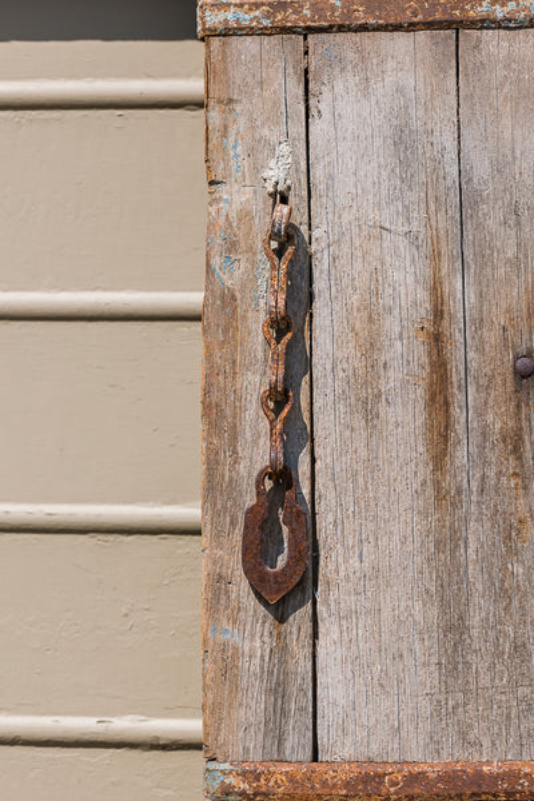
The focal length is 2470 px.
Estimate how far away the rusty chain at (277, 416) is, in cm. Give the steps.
Opposite edges: (277, 202), (277, 602)
Physical span ≈ 29.3 cm
Apparent span = 602 - 202 = 400 px
Distance = focal length · physical span / apparent span = 2470 · 29.3 / 400 = 180.9 cm
